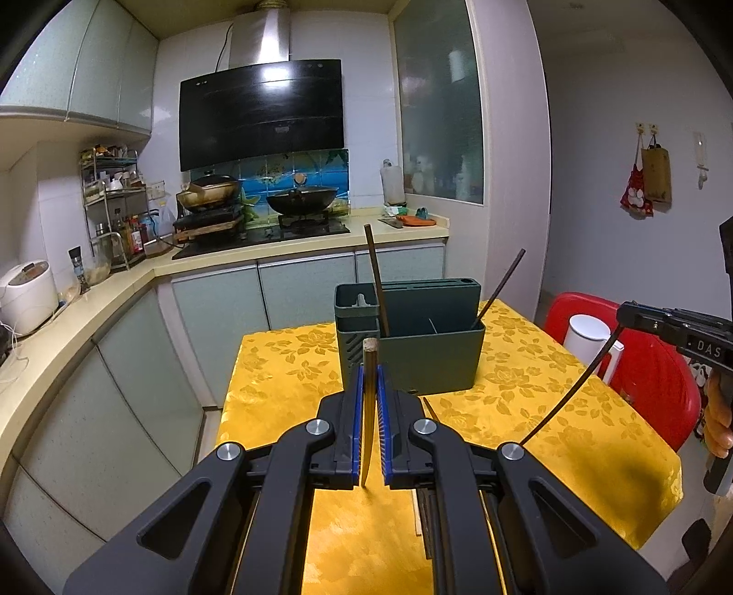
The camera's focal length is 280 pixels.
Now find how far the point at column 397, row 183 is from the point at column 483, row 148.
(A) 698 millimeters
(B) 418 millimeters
A
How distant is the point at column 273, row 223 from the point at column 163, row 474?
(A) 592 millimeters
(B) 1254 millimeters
B
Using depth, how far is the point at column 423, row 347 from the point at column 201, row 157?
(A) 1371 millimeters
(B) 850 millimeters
A
